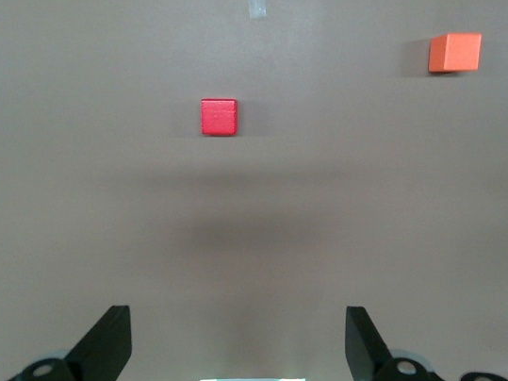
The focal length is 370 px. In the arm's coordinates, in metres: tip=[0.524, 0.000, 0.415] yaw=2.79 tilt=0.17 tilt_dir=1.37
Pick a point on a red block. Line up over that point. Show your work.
Red block: at (218, 111)
Where the gripper would land: (248, 146)
Gap right in the picture ≈ -0.040 m
Gap up in the picture ≈ 0.060 m
Picture right, in the arm's axes = (cos(yaw), sin(yaw)) = (cos(2.79), sin(2.79)) = (-0.939, 0.344)
Picture up, in the arm's axes = (-sin(yaw), cos(yaw)) = (-0.344, -0.939)
Move = gap right * picture right + gap up * picture up = -0.040 * (-0.939, 0.344) + 0.060 * (-0.344, -0.939) = (0.017, -0.070) m
Target = tip + move = (0.524, 0.000) + (0.017, -0.070) = (0.541, -0.070) m
Length of the move = sqrt(0.017^2 + (-0.070)^2) = 0.072 m
Lined up before moving (within 0.02 m)? 0.072 >= 0.02, so no
